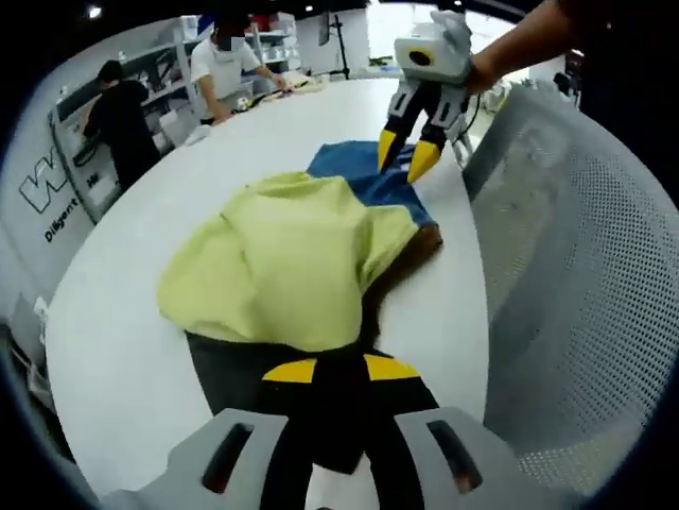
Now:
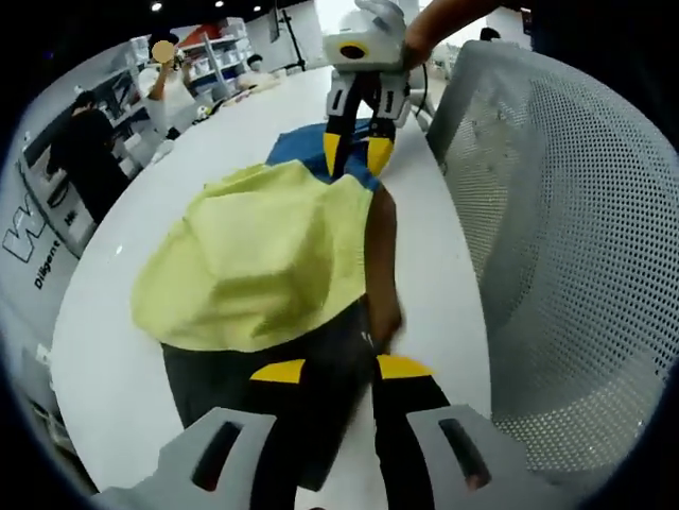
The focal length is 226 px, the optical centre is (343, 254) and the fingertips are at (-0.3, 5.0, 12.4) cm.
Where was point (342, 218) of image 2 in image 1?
[379, 241]
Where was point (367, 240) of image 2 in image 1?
[400, 266]
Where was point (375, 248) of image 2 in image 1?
[406, 274]
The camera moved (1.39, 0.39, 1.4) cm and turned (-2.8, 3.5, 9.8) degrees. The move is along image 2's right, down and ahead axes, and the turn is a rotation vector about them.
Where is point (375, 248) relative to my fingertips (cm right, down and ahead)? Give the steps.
In image 1: (406, 274)
Lens distortion: too large to triangulate
Depth ≈ 15.9 cm
Right of the camera = (x - centre x) × depth / focal length = (375 - 343) × 15.9 / 226 = 2.3 cm
Down from the camera = (y - centre y) × depth / focal length = (248 - 254) × 15.9 / 226 = -0.4 cm
From the fingertips = (right, down, depth) - fingertips = (2.3, -0.4, 15.9) - (-0.3, 5.0, 12.4) = (2.6, -5.4, 3.5) cm
Between the fingers? no
